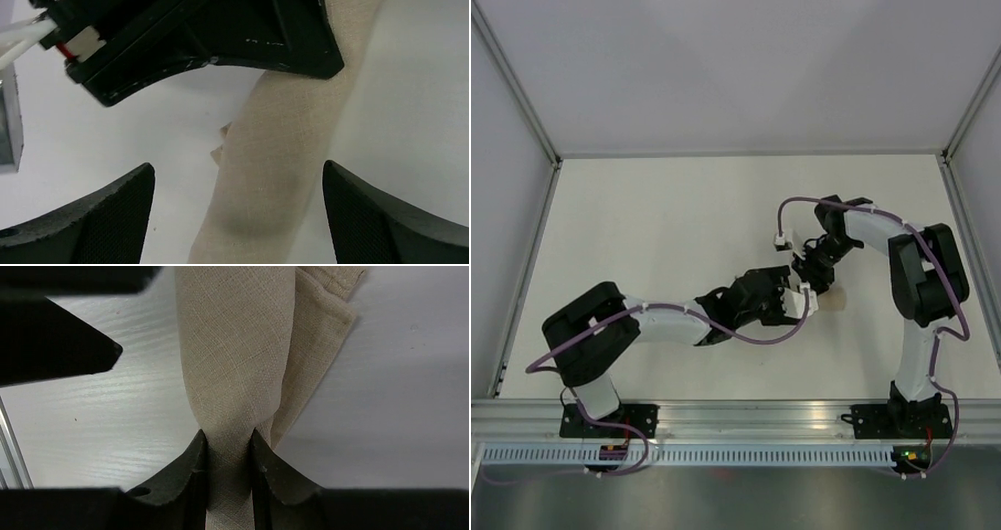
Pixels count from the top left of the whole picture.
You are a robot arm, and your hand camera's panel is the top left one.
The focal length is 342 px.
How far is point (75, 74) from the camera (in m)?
0.10
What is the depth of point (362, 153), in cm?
18.6
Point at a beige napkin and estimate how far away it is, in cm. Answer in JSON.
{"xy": [278, 178], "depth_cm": 18.3}
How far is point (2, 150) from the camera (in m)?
0.12
